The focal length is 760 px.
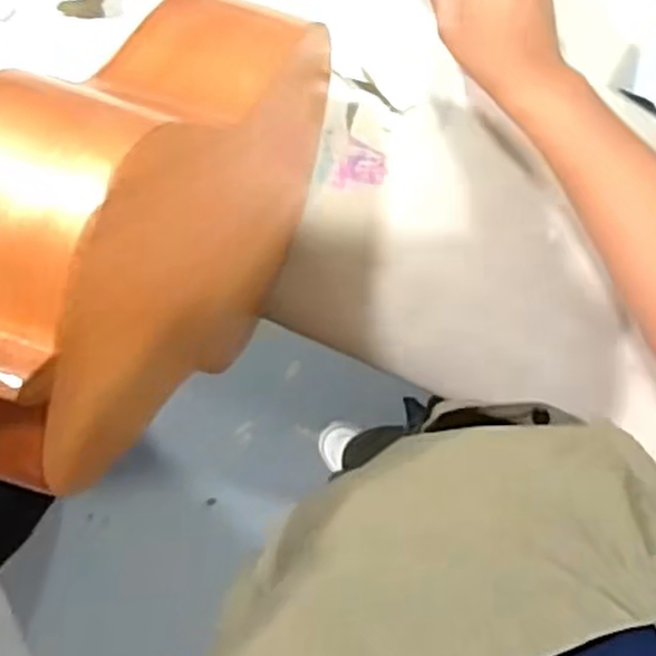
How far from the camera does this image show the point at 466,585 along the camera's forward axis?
0.226 m

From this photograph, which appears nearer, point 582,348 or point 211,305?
point 211,305

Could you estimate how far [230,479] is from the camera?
1.371 metres

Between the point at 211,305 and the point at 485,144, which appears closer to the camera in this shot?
the point at 211,305

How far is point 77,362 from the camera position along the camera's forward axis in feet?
0.933

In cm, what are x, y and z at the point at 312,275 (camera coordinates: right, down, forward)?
(-0.7, -3.8, 52.5)

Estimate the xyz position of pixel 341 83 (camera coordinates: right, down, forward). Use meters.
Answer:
(0.009, -0.166, 0.505)

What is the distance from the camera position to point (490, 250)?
496 mm

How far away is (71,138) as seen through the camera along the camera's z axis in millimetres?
263

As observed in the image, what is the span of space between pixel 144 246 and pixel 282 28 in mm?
158

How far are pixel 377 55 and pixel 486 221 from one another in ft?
0.444

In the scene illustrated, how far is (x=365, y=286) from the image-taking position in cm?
52.0

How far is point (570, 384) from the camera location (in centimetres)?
49.3

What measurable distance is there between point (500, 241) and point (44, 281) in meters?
0.308

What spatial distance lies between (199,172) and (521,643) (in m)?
0.205

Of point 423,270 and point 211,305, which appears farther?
point 423,270

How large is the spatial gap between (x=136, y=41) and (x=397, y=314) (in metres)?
0.229

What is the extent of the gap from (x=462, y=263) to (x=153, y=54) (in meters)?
0.234

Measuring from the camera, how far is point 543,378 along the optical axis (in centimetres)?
49.7

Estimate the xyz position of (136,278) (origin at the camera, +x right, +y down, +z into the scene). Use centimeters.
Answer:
(-6.7, -2.1, 30.1)

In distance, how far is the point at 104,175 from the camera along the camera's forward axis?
26.0cm
